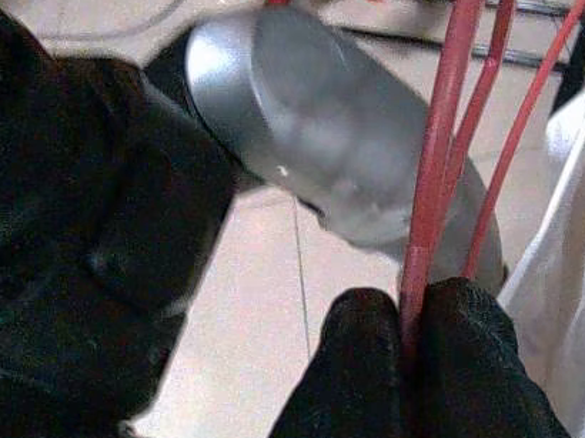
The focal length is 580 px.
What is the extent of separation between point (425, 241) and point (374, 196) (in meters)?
0.24

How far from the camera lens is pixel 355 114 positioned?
30.2 cm

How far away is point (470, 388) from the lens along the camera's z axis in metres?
0.07

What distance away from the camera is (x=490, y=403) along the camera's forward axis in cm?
6.2

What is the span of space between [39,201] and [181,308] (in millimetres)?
78

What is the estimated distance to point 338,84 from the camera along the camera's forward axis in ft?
0.98

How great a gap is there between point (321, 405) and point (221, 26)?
25.2 centimetres

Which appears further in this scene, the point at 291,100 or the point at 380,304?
the point at 291,100

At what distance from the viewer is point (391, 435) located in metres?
0.06

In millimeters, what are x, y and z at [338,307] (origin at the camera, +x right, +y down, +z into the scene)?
(7, 13, 84)

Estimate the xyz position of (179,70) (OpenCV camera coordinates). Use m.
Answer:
(-0.054, -0.072, 0.289)

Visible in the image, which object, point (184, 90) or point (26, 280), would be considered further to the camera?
point (184, 90)

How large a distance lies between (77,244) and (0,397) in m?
0.06

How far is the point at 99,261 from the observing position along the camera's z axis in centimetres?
18.8

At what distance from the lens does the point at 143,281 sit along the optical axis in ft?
0.67

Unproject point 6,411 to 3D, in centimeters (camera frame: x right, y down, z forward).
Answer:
(-9.7, 6.6, 20.3)

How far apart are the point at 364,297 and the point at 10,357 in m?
0.15

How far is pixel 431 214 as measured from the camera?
83 mm

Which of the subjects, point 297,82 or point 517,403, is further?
point 297,82

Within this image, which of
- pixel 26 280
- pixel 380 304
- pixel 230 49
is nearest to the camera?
pixel 380 304

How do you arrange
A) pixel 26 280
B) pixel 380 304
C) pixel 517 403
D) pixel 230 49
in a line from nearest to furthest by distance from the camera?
pixel 517 403 → pixel 380 304 → pixel 26 280 → pixel 230 49

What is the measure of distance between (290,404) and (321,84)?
0.24 m

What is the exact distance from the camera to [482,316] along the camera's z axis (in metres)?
0.08
